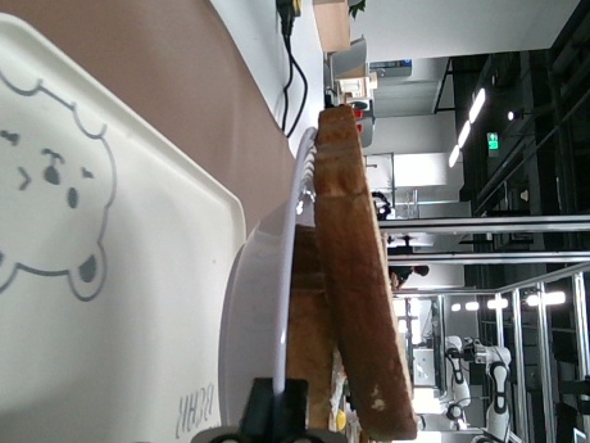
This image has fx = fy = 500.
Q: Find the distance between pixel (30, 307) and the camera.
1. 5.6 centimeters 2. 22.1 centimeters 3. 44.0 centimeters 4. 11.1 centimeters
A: 2
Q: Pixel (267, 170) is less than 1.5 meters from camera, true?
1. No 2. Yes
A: 2
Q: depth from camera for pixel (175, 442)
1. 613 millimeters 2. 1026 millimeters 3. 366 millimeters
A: 3
